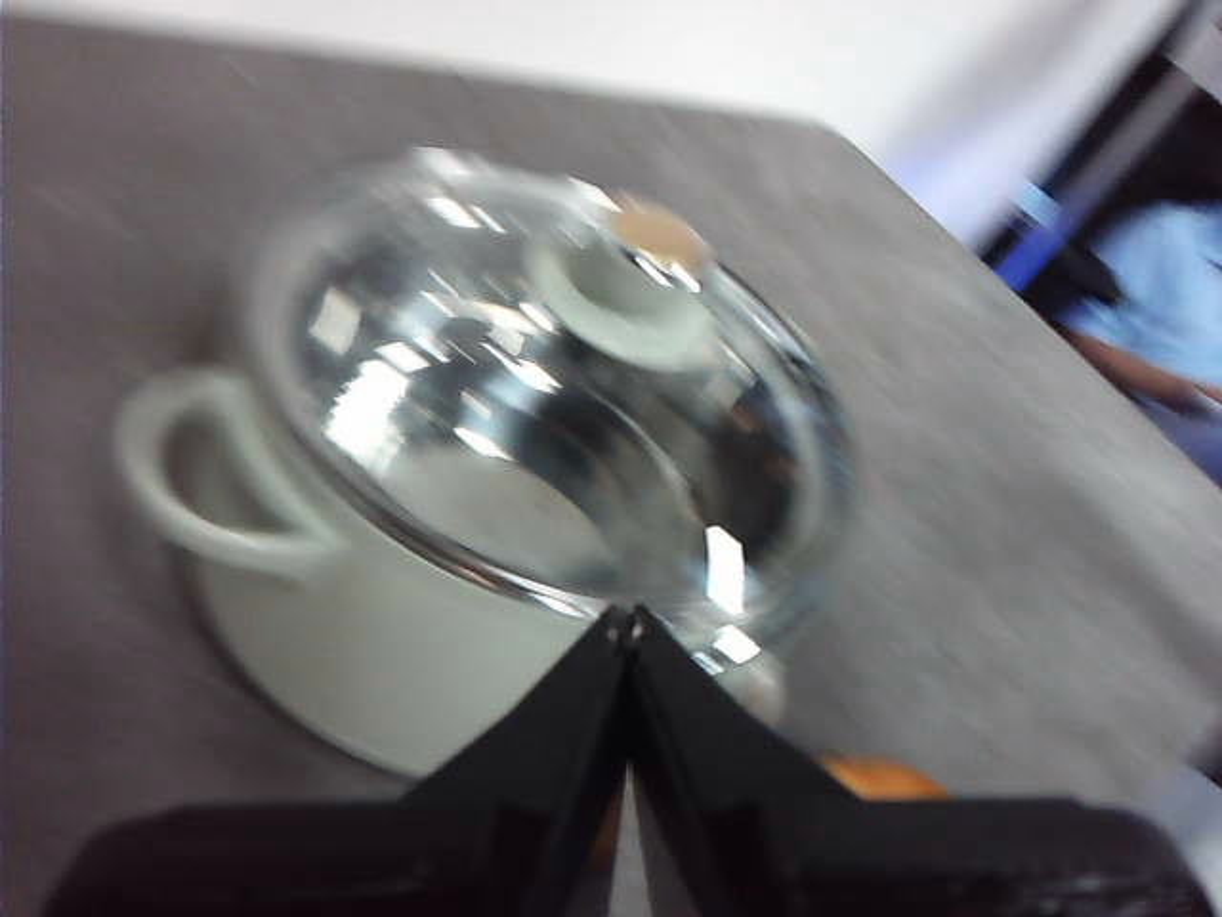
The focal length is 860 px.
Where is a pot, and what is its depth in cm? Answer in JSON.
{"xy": [358, 478], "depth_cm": 24.0}
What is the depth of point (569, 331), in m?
0.279
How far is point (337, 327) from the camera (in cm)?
31.8
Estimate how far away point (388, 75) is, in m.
0.692
